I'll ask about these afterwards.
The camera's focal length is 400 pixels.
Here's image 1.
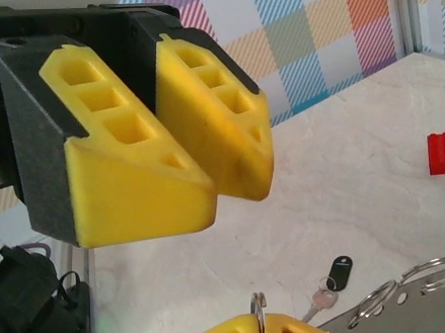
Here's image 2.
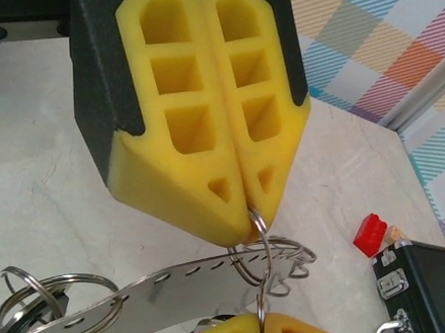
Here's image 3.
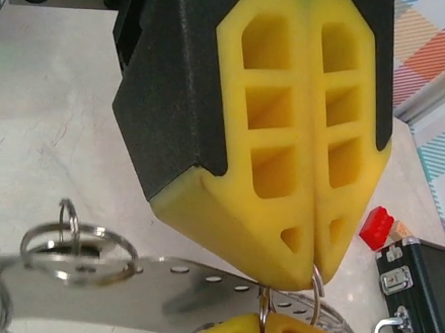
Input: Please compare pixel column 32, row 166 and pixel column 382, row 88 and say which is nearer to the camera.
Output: pixel column 382, row 88
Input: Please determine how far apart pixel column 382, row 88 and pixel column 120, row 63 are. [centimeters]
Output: 7.4
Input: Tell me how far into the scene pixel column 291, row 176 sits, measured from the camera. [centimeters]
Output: 7.9
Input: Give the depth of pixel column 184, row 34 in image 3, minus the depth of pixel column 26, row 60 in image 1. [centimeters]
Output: -4.5
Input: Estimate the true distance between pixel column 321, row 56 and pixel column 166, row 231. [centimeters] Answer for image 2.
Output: 49.8
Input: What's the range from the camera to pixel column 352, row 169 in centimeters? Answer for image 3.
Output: 8.9
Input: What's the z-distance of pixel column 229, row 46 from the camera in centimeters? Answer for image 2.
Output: 9.4
